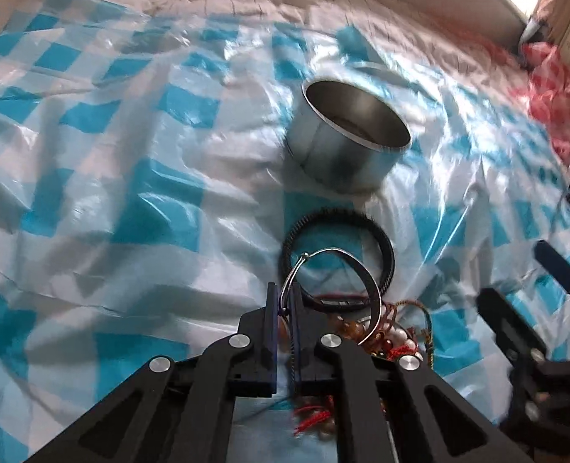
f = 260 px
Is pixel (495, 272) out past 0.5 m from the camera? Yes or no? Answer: no
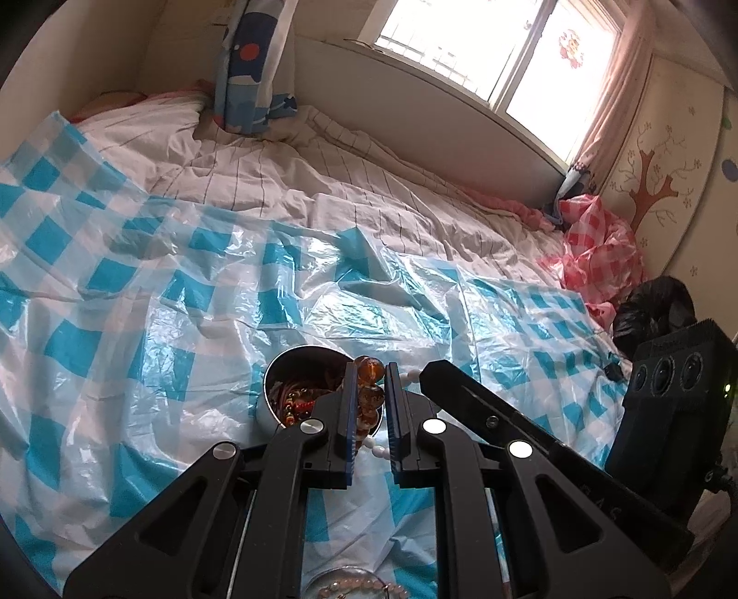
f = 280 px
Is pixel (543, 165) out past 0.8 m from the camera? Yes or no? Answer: yes
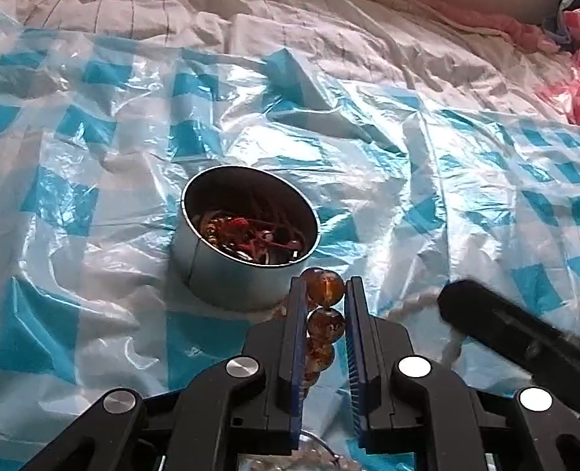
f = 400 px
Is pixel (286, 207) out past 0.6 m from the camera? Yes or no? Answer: no
